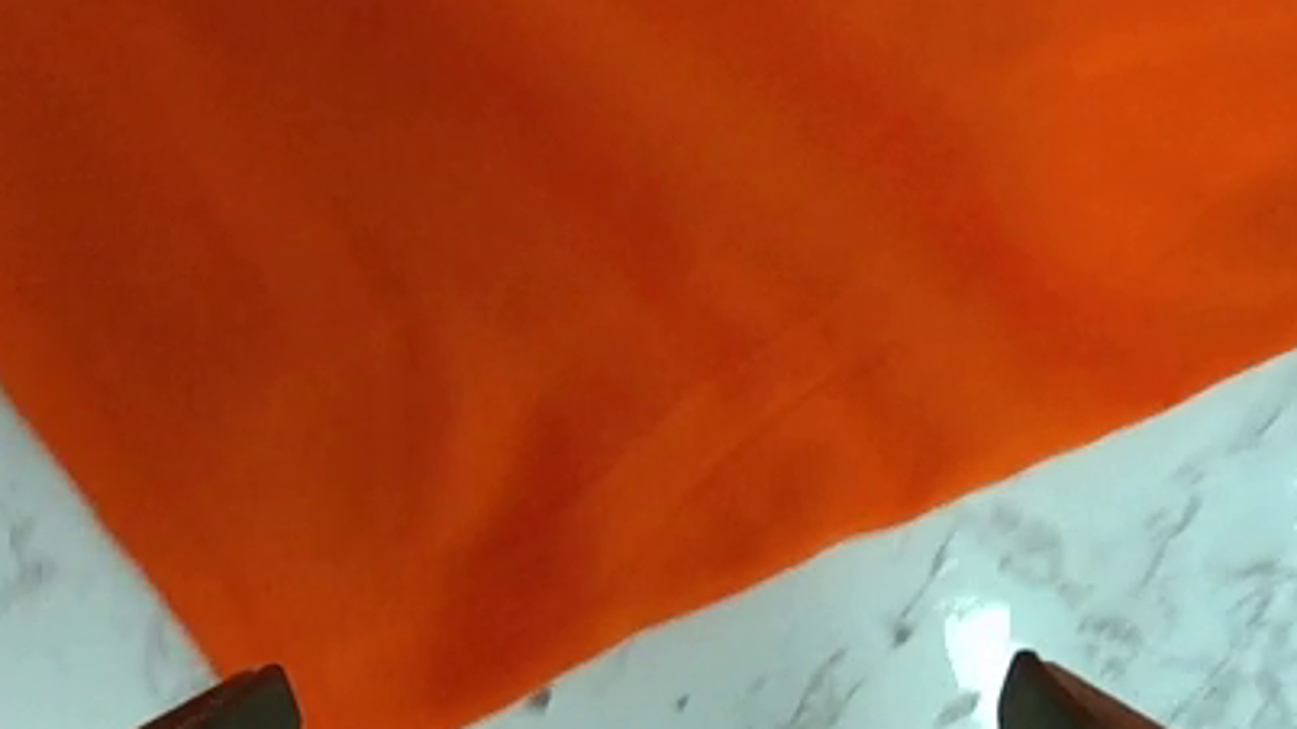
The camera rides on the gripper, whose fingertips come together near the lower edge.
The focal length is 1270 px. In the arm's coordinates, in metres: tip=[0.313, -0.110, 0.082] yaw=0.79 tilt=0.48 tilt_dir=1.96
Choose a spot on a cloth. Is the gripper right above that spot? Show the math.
Cloth: pixel (511, 201)
Going straight down, the gripper lands at: (565, 485)
Error right in the picture ≈ -0.006 m
Error up in the picture ≈ 0.046 m
Picture right, in the arm's axes = (cos(yaw), sin(yaw)) = (cos(0.79), sin(0.79)) = (0.704, 0.710)
Picture up, in the arm's axes = (-sin(yaw), cos(yaw)) = (-0.710, 0.704)
Move = error right × picture right + error up × picture up = -0.006 × (0.704, 0.710) + 0.046 × (-0.710, 0.704) = (-0.037, 0.028) m
New position = tip + move = (0.313, -0.110) + (-0.037, 0.028) = (0.276, -0.082) m
Distance to move = √((-0.037)² + 0.028²) = 0.046 m
Lined up (within 0.02 m)? 0.046 ≥ 0.02, so no
